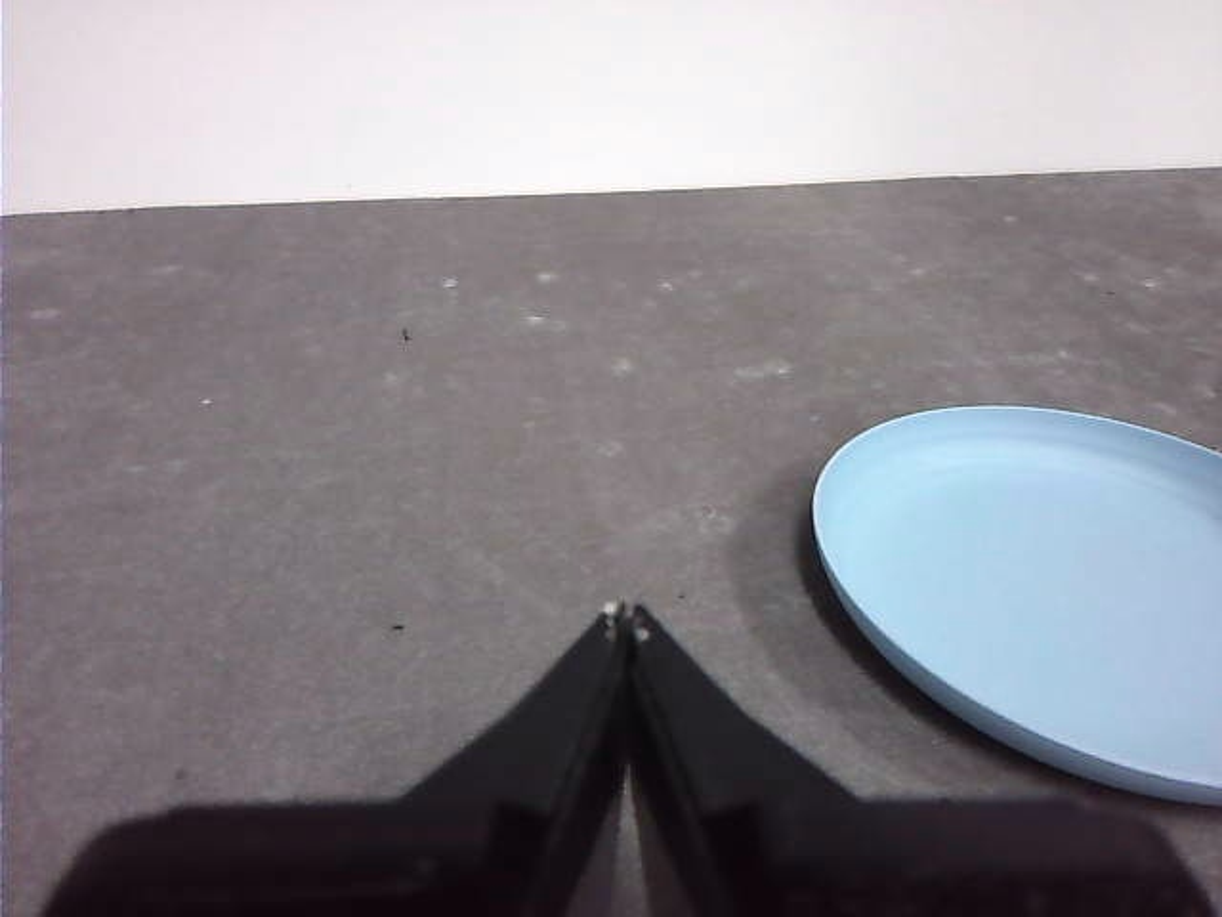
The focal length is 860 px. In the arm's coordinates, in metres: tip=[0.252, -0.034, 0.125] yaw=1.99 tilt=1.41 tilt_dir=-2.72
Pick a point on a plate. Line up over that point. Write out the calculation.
Plate: at (1043, 572)
Where the gripper would land: below the image
Gap right in the image ≈ 0.157 m
Gap up in the image ≈ 0.159 m
Image right, in the arm's axes = (cos(yaw), sin(yaw)) = (cos(1.99), sin(1.99)) = (-0.407, 0.913)
Image up, in the arm's axes = (-sin(yaw), cos(yaw)) = (-0.913, -0.407)
Move = gap right * image right + gap up * image up = 0.157 * (-0.407, 0.913) + 0.159 * (-0.913, -0.407) = (-0.209, 0.079) m
Target = tip + move = (0.252, -0.034) + (-0.209, 0.079) = (0.043, 0.045) m
Length of the move = sqrt((-0.209)^2 + 0.079^2) = 0.223 m
Lined up before the move (within 0.02 m)? 0.223 >= 0.02, so no
